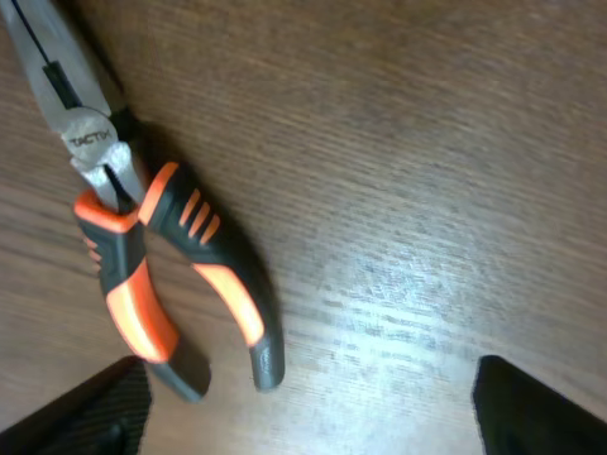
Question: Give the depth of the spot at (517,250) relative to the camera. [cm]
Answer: 14.0 centimeters

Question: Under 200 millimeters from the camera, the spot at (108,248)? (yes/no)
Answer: yes

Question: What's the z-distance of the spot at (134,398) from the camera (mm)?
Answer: 89 millimeters

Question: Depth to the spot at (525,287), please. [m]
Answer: 0.147 meters

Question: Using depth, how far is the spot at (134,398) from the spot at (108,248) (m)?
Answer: 0.054 meters

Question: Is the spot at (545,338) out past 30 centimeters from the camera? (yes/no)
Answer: no

